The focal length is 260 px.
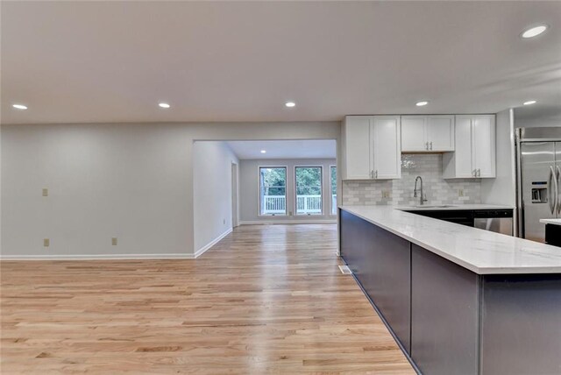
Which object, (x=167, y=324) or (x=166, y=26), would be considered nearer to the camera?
(x=166, y=26)

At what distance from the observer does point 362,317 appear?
2230 millimetres

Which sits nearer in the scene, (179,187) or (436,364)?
(436,364)

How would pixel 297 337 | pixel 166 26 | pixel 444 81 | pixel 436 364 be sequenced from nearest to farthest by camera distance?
pixel 436 364
pixel 166 26
pixel 297 337
pixel 444 81

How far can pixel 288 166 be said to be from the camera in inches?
336

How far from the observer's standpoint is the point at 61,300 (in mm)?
2670

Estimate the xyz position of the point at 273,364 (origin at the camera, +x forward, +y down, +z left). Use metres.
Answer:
(1.67, 1.16, 0.04)

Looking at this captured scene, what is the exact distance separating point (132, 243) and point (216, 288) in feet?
6.87

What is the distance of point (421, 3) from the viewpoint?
4.81 feet

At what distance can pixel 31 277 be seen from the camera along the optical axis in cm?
337

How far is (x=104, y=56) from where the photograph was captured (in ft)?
6.62

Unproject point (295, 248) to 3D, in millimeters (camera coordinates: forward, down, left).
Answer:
(4832, 1148, -289)

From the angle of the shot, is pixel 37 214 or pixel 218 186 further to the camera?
pixel 218 186

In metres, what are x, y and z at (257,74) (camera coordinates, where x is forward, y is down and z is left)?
(2.35, -1.04, 0.21)

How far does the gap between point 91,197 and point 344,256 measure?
4166 millimetres

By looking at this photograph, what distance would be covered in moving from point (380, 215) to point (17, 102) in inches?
175

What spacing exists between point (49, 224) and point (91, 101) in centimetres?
246

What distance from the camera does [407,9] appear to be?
151 cm

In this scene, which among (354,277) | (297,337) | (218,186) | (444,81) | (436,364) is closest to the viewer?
(436,364)

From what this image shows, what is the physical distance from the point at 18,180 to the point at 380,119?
5.84 metres

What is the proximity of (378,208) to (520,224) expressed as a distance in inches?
76.3

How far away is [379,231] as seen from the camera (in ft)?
7.55

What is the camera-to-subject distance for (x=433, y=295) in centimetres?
140
